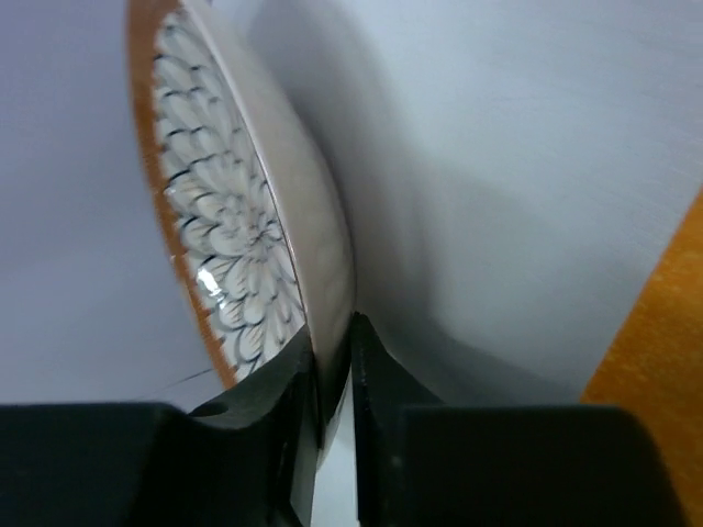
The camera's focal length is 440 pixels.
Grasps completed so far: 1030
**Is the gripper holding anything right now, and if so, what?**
Yes, it is pinching the edge of a white dish with a brown rim.

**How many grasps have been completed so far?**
1030 grasps

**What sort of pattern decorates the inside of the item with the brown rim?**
It has a flower-like pattern of overlapping pale petals with dark outlines.

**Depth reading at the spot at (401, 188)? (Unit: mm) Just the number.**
120

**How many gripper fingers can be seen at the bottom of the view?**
Two

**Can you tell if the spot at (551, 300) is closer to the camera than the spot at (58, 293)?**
Yep

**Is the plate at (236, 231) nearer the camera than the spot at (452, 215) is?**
Nope

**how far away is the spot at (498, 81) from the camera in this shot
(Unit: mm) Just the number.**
83

